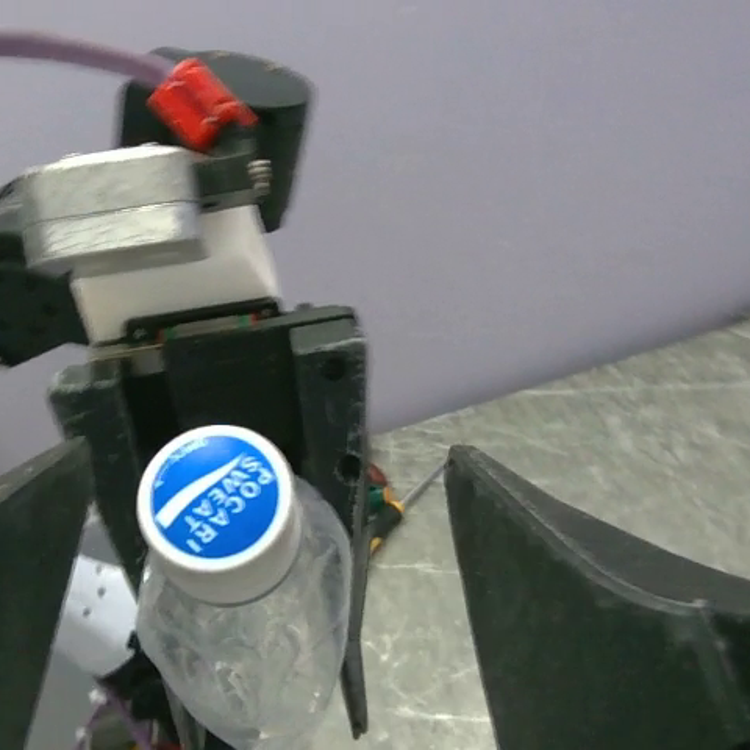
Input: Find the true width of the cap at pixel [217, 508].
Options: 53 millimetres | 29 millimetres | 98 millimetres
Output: 29 millimetres
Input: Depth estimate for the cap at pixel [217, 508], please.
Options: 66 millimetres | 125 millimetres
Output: 125 millimetres
